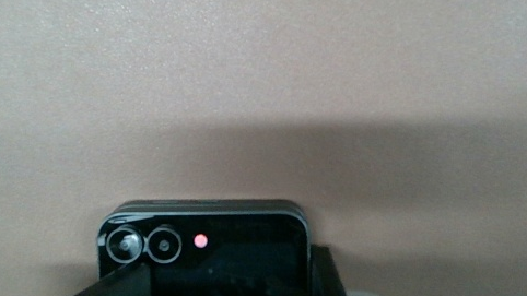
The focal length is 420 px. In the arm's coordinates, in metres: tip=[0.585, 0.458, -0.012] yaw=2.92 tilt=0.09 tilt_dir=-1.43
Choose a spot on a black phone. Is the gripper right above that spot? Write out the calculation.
Black phone: pixel (203, 270)
Where the gripper would land: (229, 266)
Gap right in the picture: about -0.007 m
Gap up in the picture: about 0.008 m
Picture right, in the arm's axes = (cos(yaw), sin(yaw)) = (cos(2.92), sin(2.92)) = (-0.976, 0.220)
Picture up, in the arm's axes = (-sin(yaw), cos(yaw)) = (-0.220, -0.976)
Move = gap right * picture right + gap up * picture up = -0.007 * (-0.976, 0.220) + 0.008 * (-0.220, -0.976) = (0.005, -0.009) m
New position = tip + move = (0.585, 0.458) + (0.005, -0.009) = (0.590, 0.449) m
Distance to move = sqrt(0.005^2 + (-0.009)^2) = 0.010 m
Lined up (within 0.02 m)? 0.010 < 0.02, so yes
